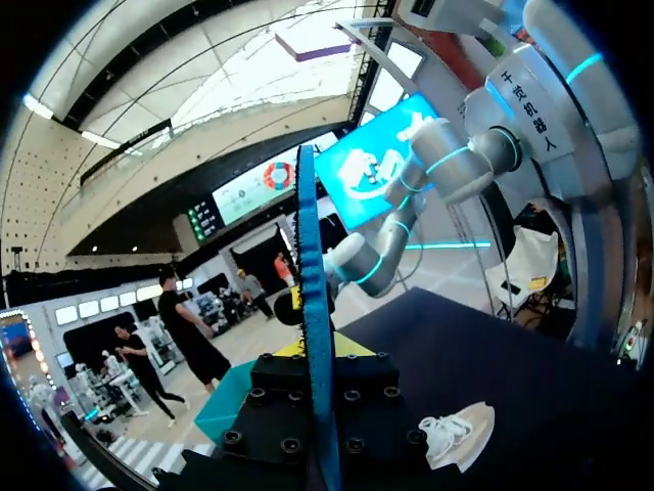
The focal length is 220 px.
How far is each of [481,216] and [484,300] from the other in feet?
2.745

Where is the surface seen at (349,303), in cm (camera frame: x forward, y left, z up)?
(404.4, -48.0, -100.6)

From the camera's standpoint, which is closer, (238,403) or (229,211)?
(238,403)

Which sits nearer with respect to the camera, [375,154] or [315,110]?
[375,154]

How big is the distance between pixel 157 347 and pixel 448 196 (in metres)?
6.699

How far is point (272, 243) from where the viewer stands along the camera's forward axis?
734.0 cm

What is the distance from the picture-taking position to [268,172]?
6721mm

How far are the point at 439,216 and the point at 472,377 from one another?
13.577 feet

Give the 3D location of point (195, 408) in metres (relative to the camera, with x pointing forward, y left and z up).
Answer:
(2.052, 1.849, -2.259)

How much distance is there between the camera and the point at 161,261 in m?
6.395

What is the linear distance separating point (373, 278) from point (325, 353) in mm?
498

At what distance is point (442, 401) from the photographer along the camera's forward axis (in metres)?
0.340

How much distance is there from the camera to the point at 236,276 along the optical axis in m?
7.074

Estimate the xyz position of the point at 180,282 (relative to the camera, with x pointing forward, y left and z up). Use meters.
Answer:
(6.677, 5.363, -1.191)

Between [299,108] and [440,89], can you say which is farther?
[299,108]

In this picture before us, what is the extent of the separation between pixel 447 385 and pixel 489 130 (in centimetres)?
64.2

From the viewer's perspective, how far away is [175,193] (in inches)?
226.19

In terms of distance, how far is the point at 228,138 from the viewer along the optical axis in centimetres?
501.5

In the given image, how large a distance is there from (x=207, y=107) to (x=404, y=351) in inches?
249.16

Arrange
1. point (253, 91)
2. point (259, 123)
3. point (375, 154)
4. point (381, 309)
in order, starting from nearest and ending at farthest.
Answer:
point (381, 309), point (375, 154), point (253, 91), point (259, 123)

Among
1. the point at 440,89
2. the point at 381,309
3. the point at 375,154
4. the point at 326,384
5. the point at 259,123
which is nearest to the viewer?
the point at 326,384

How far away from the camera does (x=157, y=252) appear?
633.7 cm

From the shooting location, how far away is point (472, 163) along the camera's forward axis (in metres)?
0.334
